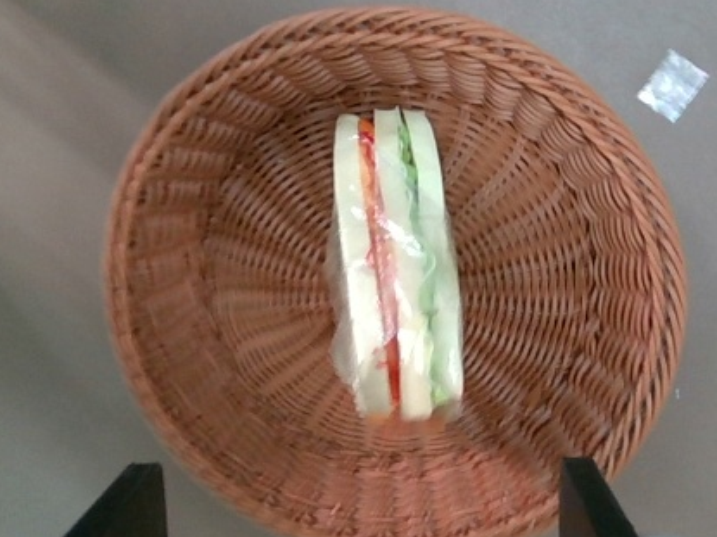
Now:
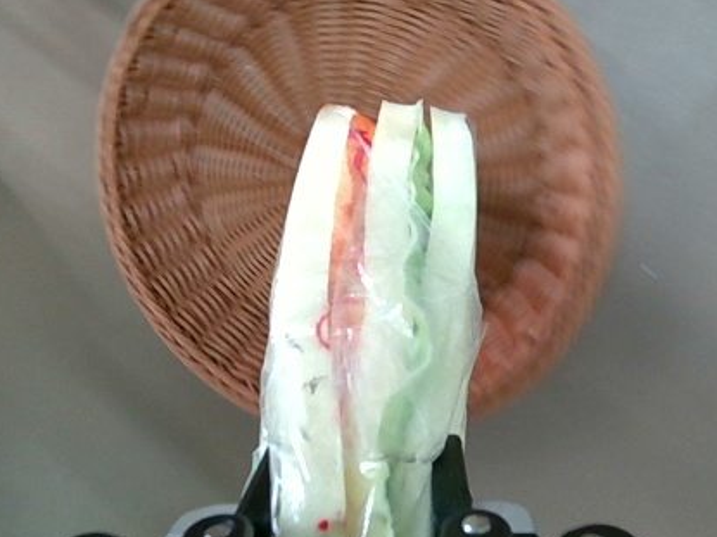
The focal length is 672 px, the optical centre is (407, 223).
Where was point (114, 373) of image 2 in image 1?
[93, 456]
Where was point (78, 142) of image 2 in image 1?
[63, 211]
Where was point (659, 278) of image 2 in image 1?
[685, 398]
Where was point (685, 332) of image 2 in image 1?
[703, 448]
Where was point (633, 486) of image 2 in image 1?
out of view
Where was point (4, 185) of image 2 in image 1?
out of view
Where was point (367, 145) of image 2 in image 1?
moved
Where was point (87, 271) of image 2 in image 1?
[66, 350]
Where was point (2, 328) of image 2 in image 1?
out of view
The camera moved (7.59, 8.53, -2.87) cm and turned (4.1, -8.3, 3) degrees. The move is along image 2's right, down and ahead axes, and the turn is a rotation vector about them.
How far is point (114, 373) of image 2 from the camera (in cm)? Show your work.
In image 1: (93, 456)
Lens distortion: small
With the camera's turn undone = (93, 456) rotated by (-4.1, 8.3, -3) degrees = (211, 510)
Shift in y = 510 - 373 = 137 px
Pixels from centre = 510 - 223 = 287 px
Depth = (focal length * move down - pixels from centre * move ahead) / shift = (672 * 8.53 - 287 * (-2.87)) / 137 = (5732.16 - (-823.69)) / 137 = 6555.85 / 137 = 47.9 cm
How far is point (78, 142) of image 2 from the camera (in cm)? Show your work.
In image 1: (63, 211)
Lens distortion: small
With the camera's turn undone = (63, 211) rotated by (-4.1, 8.3, -3) degrees = (179, 273)
Shift in y = 273 - 142 = 131 px
Pixels from centre = 273 - 223 = 50 px
Depth = (focal length * move down - pixels from centre * move ahead) / shift = (672 * 8.53 - 50 * (-2.87)) / 131 = (5732.16 - (-143.5)) / 131 = 5875.66 / 131 = 44.9 cm
